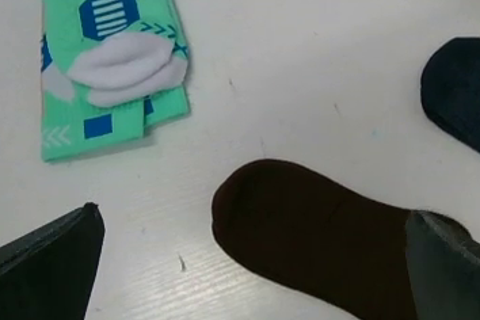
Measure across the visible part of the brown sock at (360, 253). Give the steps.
Real span ≈ 8.4 cm
Edges: (326, 300), (394, 208)
Span in the image = √((394 − 326)² + (300 − 208)²) = 114 px
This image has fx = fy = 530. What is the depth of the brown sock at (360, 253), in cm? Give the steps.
Depth = focal length × real span ÷ span in the image = 530 × 8.4 ÷ 114 = 39.1 cm
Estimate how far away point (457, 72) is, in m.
0.408
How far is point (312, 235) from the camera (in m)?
0.386
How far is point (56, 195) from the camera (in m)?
0.412
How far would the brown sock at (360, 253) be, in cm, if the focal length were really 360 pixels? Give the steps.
Depth = focal length × real span ÷ span in the image = 360 × 8.4 ÷ 114 = 26.5 cm
